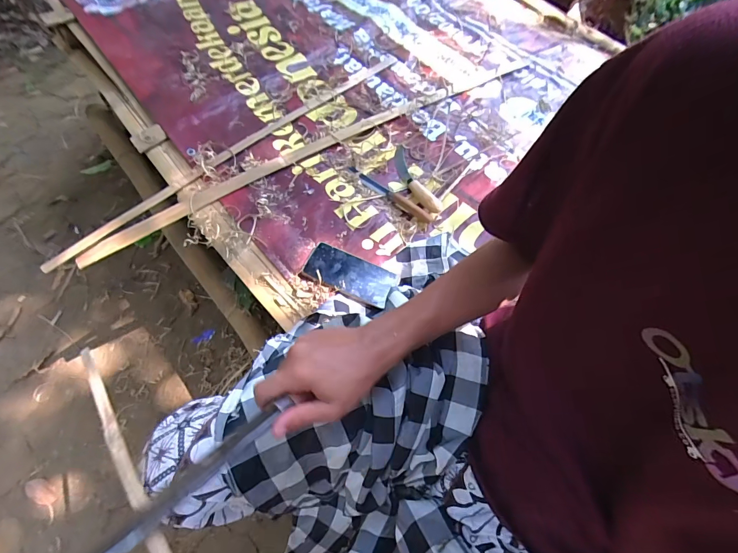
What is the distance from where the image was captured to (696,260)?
0.190 metres

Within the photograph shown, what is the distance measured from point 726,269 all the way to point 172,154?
0.878m

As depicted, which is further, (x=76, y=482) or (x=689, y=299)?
(x=76, y=482)

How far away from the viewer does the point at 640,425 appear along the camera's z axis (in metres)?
0.251

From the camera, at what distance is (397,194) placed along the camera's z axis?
0.769m

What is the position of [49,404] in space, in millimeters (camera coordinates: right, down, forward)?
(-837, 335, 919)

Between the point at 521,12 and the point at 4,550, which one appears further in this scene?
the point at 521,12

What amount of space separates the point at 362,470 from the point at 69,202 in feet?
4.498

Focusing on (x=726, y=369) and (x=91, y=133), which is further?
(x=91, y=133)

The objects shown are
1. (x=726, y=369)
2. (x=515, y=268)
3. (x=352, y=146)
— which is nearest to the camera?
(x=726, y=369)

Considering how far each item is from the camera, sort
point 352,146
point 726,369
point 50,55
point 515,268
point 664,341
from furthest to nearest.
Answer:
1. point 50,55
2. point 352,146
3. point 515,268
4. point 664,341
5. point 726,369

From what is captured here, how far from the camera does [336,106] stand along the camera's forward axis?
34.38 inches

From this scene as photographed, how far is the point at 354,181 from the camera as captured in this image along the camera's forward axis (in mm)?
769

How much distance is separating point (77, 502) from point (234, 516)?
29.43 inches

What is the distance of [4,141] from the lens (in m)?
1.320

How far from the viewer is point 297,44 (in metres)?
1.000

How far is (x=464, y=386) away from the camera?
0.422 m

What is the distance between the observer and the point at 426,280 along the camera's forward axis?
0.643 metres

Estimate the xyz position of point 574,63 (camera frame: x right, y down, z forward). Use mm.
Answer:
(544, -568, 1008)

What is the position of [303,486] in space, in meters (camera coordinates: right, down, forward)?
(-0.073, 0.231, 0.403)

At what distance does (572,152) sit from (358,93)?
2.472 feet

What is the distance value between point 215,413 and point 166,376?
712 millimetres

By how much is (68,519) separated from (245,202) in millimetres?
850
